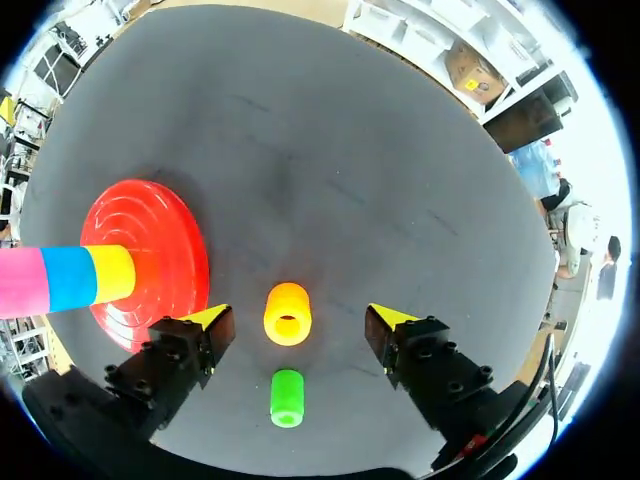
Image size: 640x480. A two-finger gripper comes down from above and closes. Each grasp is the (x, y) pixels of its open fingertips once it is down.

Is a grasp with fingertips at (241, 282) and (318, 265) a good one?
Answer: No

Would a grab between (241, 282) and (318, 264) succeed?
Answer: No

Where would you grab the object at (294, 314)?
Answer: [[254, 305], [323, 309]]

